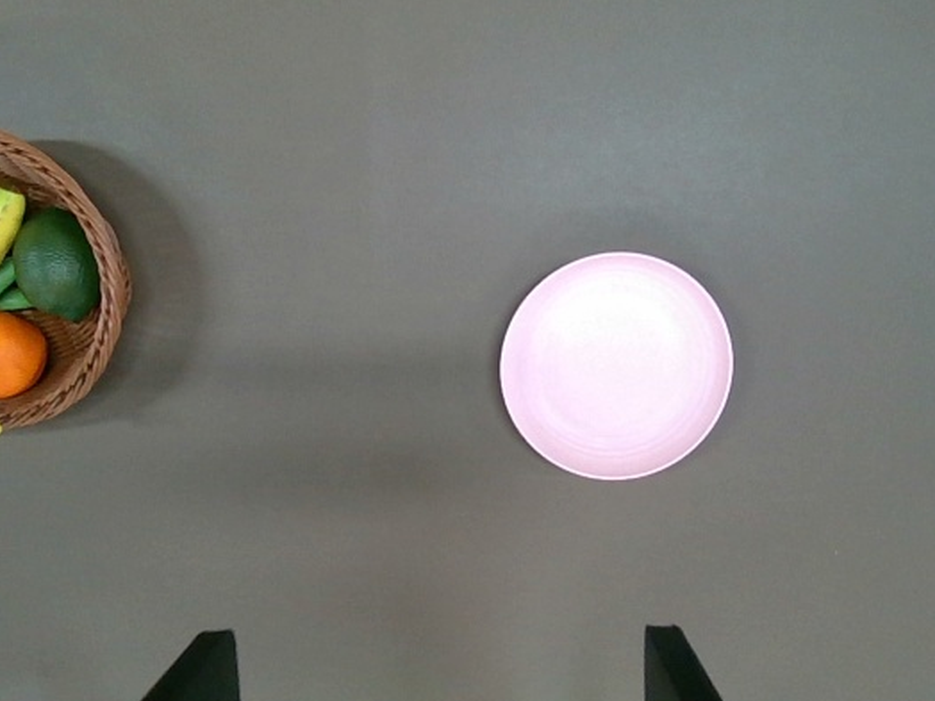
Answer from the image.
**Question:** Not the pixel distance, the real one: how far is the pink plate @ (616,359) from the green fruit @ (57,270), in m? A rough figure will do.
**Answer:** Approx. 0.46 metres

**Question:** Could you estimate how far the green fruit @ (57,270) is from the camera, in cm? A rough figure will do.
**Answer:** Approx. 54 centimetres

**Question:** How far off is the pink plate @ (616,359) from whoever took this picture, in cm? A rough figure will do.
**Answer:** Approx. 60 centimetres

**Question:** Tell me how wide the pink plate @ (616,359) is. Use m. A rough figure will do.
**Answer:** Approx. 0.20 metres

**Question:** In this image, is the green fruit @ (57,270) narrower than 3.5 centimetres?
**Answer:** No

